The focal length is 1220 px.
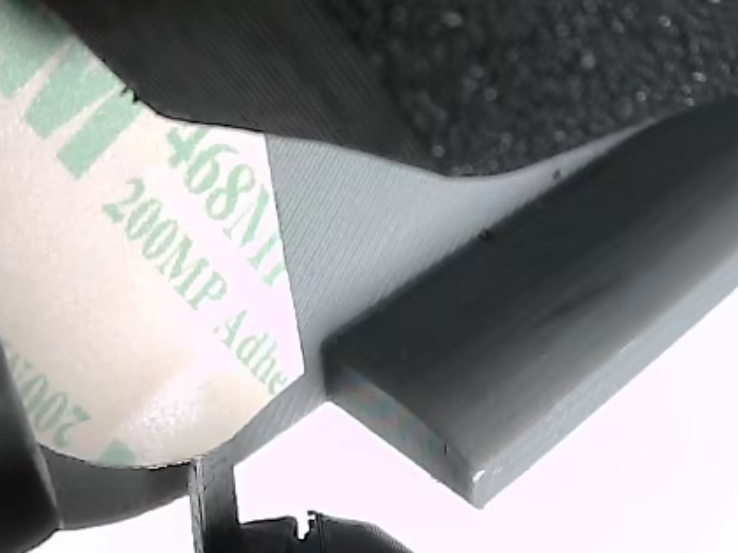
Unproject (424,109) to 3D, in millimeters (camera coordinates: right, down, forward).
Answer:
(3, -9, 63)

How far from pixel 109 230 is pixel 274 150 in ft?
0.057

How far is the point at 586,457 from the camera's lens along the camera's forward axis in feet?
1.043

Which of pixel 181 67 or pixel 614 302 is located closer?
pixel 181 67

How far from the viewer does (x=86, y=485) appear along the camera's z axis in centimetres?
10.5

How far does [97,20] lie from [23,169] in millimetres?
23

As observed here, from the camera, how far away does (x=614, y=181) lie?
0.461ft

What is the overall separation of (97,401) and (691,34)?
6.1 centimetres

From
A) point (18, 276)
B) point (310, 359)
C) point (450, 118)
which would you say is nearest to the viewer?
point (450, 118)

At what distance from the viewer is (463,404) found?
11.6cm

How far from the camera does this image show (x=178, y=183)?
9.7 centimetres

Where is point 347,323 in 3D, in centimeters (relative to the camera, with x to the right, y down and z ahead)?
(-0.2, 0.5, 12.3)

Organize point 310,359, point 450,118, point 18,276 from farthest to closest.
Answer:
point 310,359
point 18,276
point 450,118

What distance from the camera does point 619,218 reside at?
136mm

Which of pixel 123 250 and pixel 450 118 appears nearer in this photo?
pixel 450 118

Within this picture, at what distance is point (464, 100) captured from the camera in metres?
0.063

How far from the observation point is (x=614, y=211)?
0.137 m

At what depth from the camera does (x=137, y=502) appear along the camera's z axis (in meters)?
0.112

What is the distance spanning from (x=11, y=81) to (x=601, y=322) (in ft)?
0.225

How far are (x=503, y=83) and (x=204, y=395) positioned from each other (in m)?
0.057

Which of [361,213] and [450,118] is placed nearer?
[450,118]

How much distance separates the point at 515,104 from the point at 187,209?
42 mm

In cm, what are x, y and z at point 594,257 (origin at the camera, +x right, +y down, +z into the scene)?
(2.5, -0.2, 13.1)
